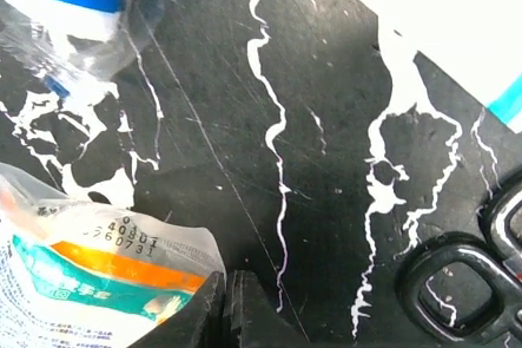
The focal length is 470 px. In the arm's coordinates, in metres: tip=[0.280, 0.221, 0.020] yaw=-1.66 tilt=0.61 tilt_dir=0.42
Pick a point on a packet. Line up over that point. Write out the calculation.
Packet: at (40, 282)
Spot straight below the gripper: (234, 271)
Offset right in the image ≈ -0.053 m
Offset up in the image ≈ 0.001 m
Image right, in the arm's axes = (cos(yaw), sin(yaw)) = (cos(-1.66), sin(-1.66)) = (-0.089, -0.996)
Image up, in the arm's axes = (-sin(yaw), cos(yaw)) = (0.996, -0.089)
Move = offset right × image right + offset up × image up = -0.053 × (-0.089, -0.996) + 0.001 × (0.996, -0.089) = (0.006, 0.053) m
Goal = tip + move = (0.280, 0.221) + (0.006, 0.053) = (0.286, 0.274) m
Length of the move = √(0.006² + 0.053²) = 0.053 m
Lined up before the move (within 0.02 m)? 0.053 ≥ 0.02, so no
